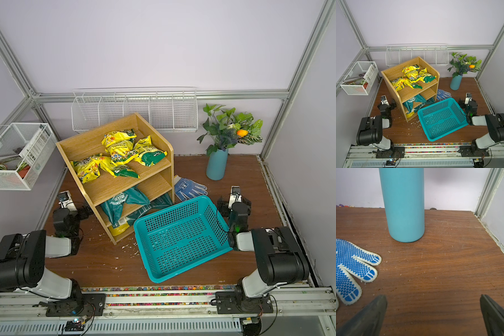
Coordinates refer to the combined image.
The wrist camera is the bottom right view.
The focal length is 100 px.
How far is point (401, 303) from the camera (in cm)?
16.8
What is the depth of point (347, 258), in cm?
20.9
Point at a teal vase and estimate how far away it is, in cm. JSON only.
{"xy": [404, 204], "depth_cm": 20.5}
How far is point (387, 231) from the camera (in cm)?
29.4
